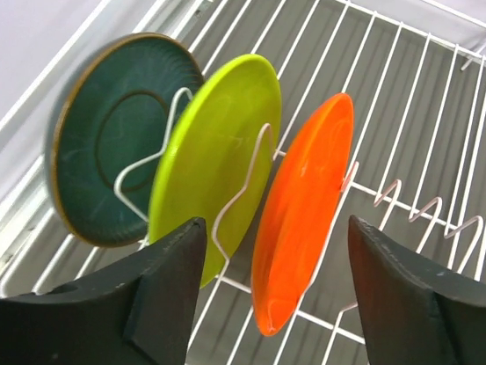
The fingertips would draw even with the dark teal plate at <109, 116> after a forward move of 2.9 inches.
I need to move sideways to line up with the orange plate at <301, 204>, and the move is 0.5 inches right.
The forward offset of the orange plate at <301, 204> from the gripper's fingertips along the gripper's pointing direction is 0.8 inches.
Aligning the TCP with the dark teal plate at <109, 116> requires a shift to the left.
